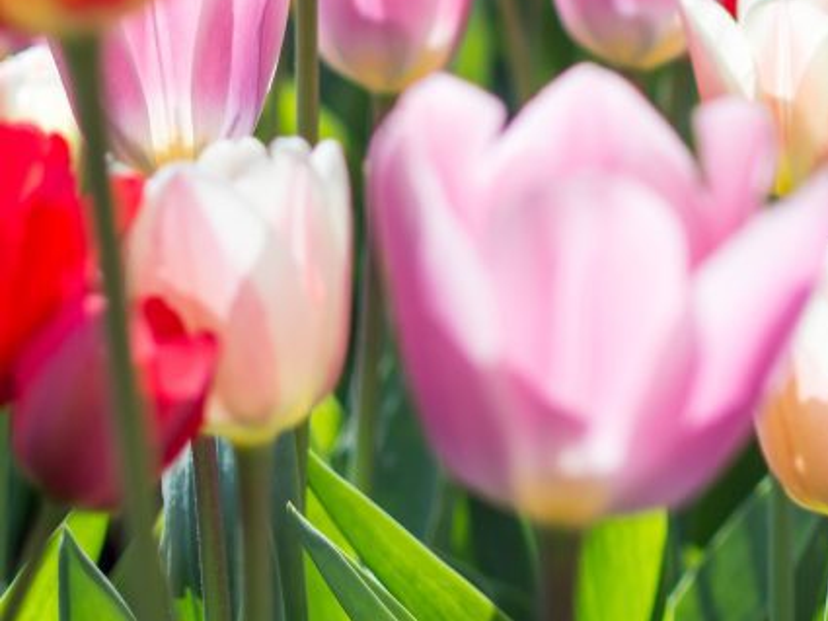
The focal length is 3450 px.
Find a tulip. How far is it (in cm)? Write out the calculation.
Position in the image: (587, 287)
Endpoints: (388, 119), (747, 423)
Apparent size = √((747 - 388)² + (423 - 119)²) = 470 px
True size ≈ 7.8 cm
Distance = focal length × true size / apparent size = 3450 × 7.8 / 470 = 57.3 cm
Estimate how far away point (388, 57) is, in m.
0.904
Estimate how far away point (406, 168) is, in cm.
58.0
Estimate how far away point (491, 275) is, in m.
0.572
